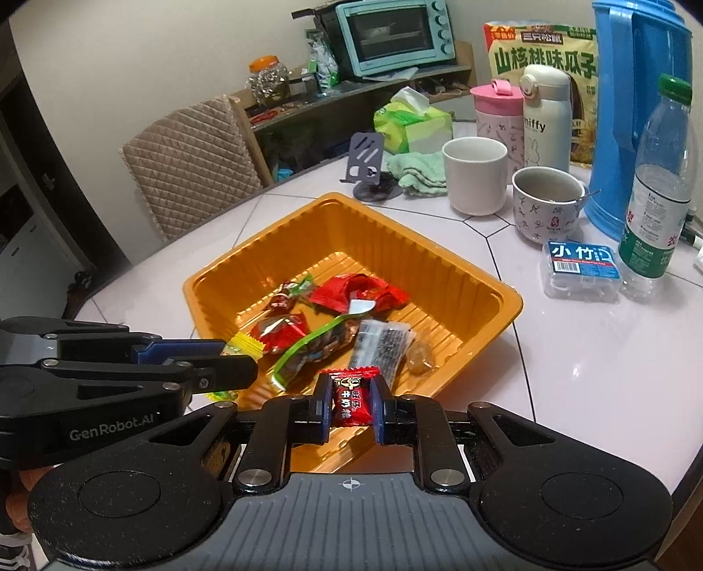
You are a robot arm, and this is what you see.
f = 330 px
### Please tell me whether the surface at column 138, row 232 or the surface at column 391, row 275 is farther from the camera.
the surface at column 138, row 232

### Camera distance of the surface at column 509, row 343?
approx. 0.270 meters

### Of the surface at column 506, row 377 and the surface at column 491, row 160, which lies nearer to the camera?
the surface at column 506, row 377

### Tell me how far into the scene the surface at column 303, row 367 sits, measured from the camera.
approx. 0.297 meters

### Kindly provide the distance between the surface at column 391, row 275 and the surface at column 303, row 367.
approx. 0.131 meters

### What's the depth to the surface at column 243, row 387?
approx. 0.166 meters

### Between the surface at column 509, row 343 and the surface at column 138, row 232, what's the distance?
approx. 1.533 meters

